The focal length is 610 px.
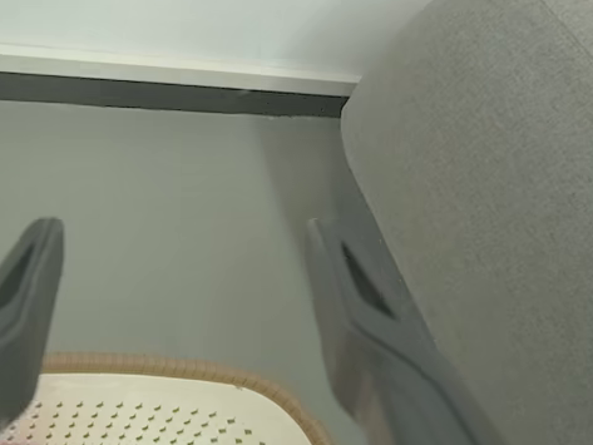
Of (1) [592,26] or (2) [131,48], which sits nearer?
(1) [592,26]

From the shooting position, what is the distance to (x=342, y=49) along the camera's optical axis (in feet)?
2.311

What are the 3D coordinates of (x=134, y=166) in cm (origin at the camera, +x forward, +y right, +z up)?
(61.3, -16.6, 5.8)

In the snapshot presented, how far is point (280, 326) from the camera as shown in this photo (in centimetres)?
58.8

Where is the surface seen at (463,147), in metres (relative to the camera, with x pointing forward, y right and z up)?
(0.484, 0.123, 0.057)

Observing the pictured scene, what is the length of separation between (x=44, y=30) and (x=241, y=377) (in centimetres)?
37.7

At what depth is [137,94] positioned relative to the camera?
24.96 inches

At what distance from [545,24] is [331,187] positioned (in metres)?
0.301

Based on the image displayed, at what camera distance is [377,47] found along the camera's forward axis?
0.721 metres

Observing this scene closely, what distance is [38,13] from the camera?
517mm

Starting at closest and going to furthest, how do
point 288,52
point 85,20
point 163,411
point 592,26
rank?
point 163,411 → point 592,26 → point 85,20 → point 288,52

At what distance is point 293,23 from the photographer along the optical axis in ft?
2.120

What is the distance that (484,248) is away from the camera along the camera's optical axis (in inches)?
18.37

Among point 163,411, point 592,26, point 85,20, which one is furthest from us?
point 85,20

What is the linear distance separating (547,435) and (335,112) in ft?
1.480

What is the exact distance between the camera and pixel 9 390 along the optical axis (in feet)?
0.258

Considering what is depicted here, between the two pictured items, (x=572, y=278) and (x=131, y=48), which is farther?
(x=131, y=48)

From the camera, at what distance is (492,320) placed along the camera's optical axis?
1.513 ft

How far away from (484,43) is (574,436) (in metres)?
0.279

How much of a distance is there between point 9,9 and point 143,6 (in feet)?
0.405

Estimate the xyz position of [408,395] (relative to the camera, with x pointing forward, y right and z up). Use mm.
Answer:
(78, 13, -21)

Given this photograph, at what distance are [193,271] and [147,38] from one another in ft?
0.776

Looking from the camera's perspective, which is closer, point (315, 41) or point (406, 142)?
point (406, 142)
